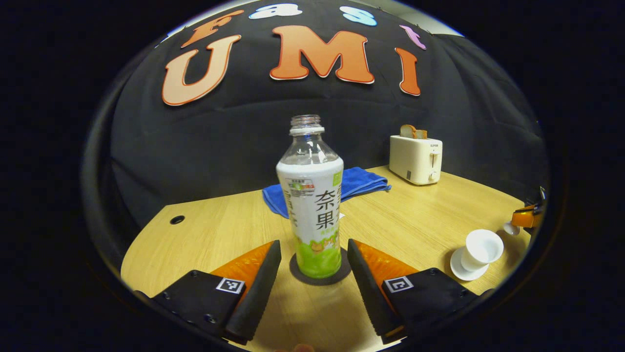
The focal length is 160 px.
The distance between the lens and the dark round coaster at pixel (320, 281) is 17cm.
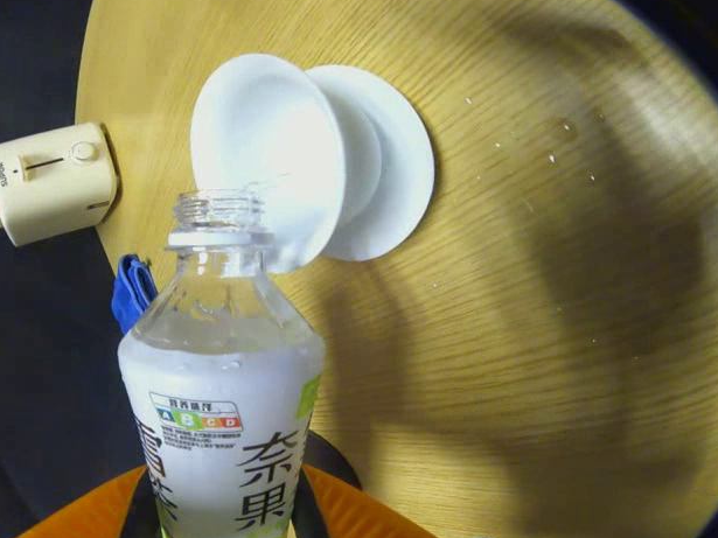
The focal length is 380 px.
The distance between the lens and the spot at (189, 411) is 7cm.
